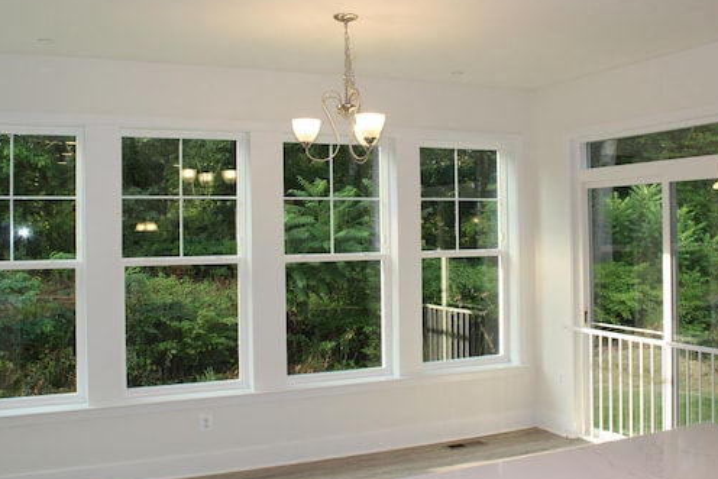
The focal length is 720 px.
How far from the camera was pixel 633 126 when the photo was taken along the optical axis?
486 centimetres

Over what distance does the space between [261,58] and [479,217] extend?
2214 mm

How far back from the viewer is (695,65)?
440 cm

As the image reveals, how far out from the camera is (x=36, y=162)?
14.7 ft

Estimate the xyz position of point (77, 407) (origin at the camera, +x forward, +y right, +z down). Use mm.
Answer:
(4475, -1738, 1036)

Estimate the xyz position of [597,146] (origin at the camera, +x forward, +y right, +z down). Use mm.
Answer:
(5282, 1770, -689)

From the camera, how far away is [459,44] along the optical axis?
4216 mm

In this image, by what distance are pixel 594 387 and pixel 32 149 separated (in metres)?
4.24

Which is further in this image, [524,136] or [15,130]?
[524,136]

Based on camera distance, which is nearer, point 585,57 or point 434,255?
point 585,57

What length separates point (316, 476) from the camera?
4662mm

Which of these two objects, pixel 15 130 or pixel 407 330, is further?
pixel 407 330

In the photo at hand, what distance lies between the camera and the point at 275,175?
4934 millimetres

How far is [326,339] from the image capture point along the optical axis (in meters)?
5.20

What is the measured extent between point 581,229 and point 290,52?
258 cm

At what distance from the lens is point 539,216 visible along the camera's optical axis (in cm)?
578

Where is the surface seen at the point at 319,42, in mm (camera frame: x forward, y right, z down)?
(4148, -232, -1149)

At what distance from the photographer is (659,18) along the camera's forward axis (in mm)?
3740

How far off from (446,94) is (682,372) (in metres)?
2.57

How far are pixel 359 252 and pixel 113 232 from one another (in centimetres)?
173

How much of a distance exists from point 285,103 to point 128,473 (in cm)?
263
